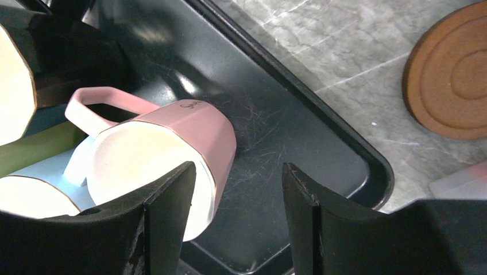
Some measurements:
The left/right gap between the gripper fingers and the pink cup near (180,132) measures 1.3 inches to the left.
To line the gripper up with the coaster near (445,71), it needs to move 6.6 inches to the right.
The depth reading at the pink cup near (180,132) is 5.5 inches.
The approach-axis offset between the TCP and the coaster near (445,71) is 3.5 inches.
